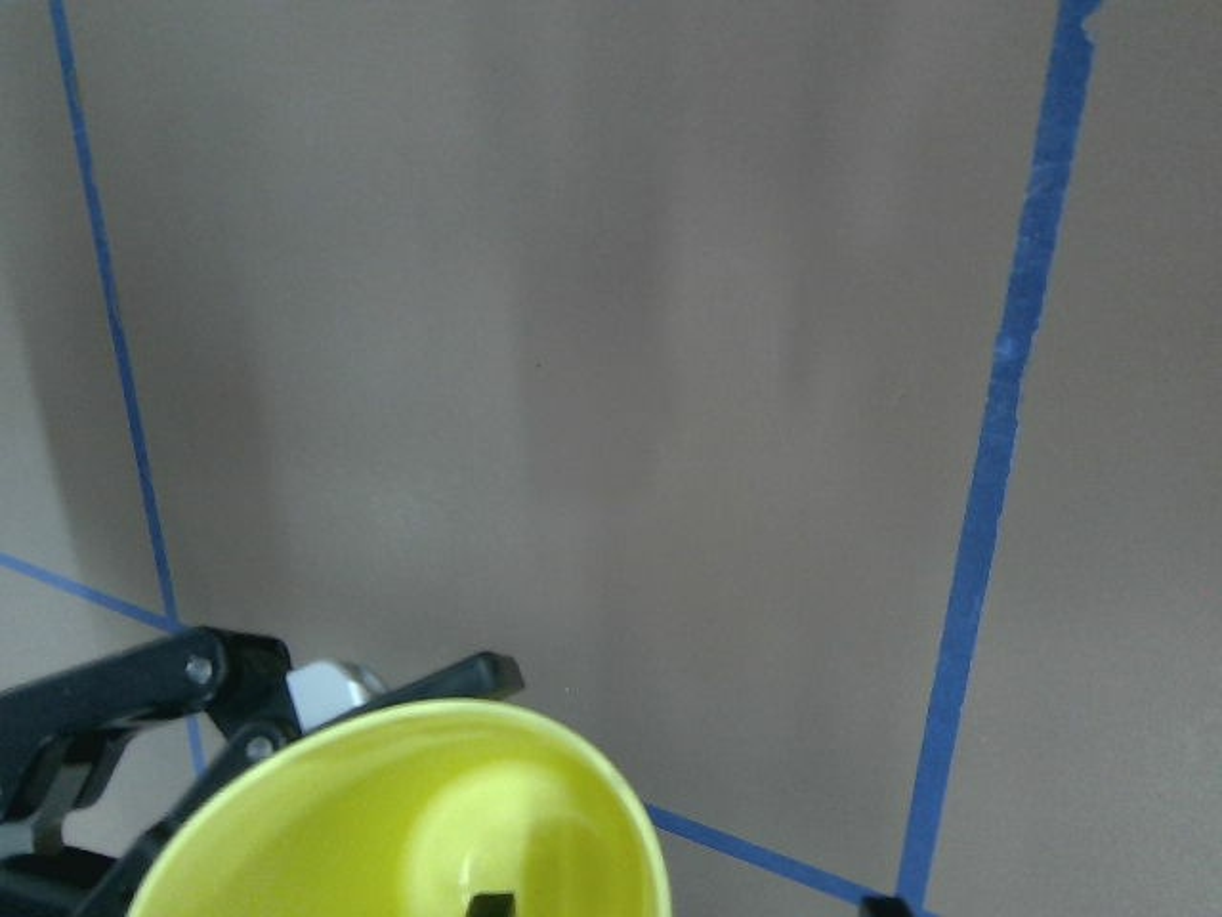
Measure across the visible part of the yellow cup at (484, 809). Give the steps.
Actual size: about 7.1 cm
Endpoints: (201, 809), (642, 809)
Size in the image = 642 - 201 = 441 px
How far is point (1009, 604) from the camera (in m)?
0.27
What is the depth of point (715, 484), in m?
0.30
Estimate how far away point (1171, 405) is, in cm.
23.0
